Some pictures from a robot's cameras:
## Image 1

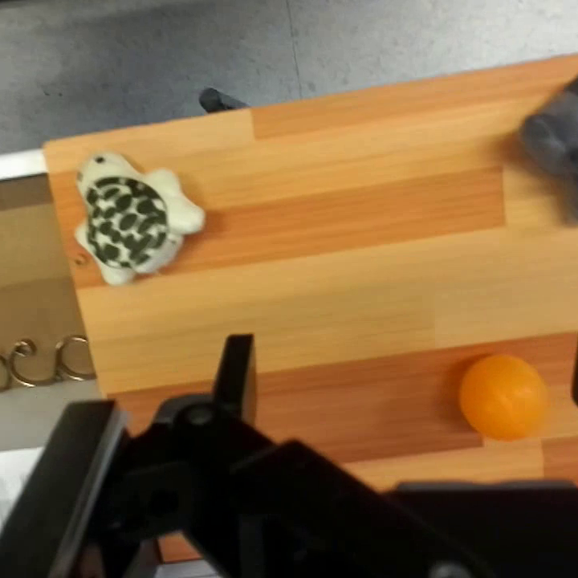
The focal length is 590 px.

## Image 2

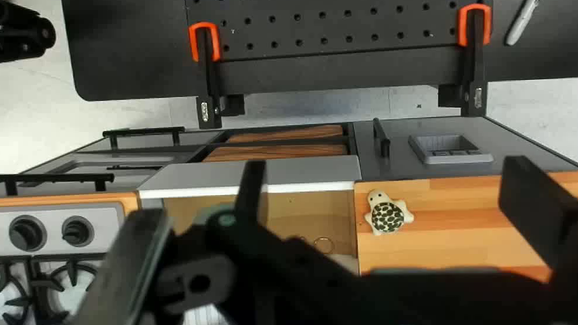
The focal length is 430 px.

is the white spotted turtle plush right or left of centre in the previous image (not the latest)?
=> left
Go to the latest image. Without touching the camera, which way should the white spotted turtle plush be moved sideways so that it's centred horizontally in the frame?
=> left
